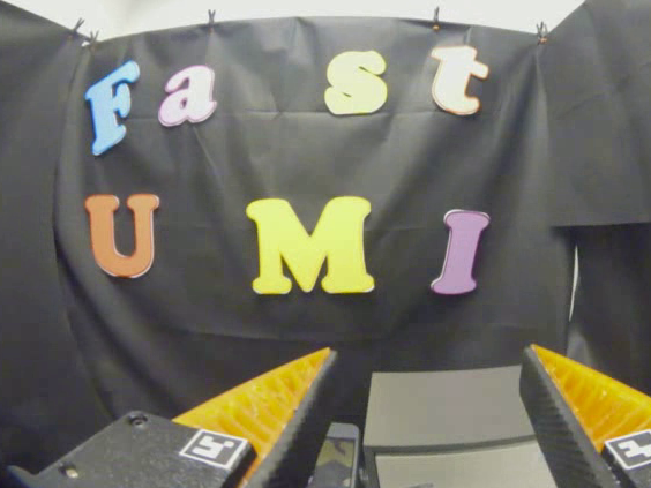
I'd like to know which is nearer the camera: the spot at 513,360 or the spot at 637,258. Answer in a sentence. Comparing how far the spot at 513,360 and the spot at 637,258 are from the camera, the nearer is the spot at 637,258.
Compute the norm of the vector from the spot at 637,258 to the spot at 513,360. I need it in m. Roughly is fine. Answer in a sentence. The estimated distance from the spot at 513,360 to the spot at 637,258 is 0.46m.
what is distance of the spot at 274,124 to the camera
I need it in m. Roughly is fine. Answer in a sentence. The camera is separated from the spot at 274,124 by 0.90m.
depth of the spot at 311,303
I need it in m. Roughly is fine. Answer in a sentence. The spot at 311,303 sits 0.91m from the camera.
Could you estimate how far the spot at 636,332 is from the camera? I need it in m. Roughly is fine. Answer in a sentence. The depth of the spot at 636,332 is 0.66m.
